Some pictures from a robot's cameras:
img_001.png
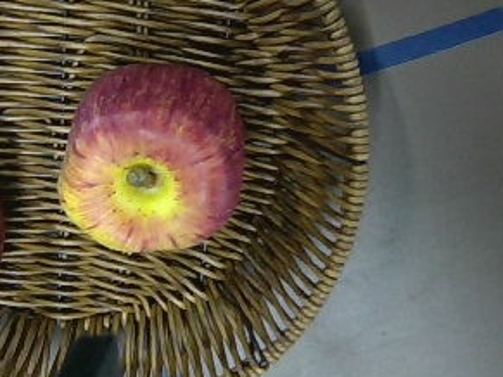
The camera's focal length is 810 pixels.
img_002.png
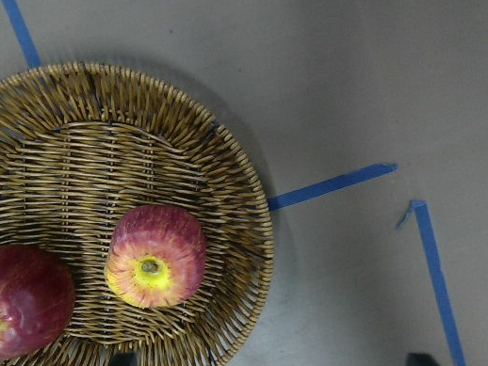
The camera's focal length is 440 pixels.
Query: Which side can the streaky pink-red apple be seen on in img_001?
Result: Left
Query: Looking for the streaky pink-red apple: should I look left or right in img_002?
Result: Left
